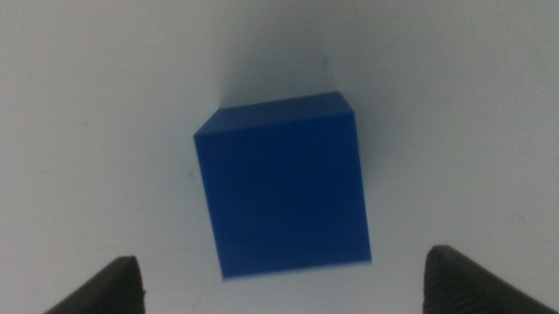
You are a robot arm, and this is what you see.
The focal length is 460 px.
(1) whats the distance gripper tips -> the blue cube
In centimeters, please. Number only.
Solution: 3.5
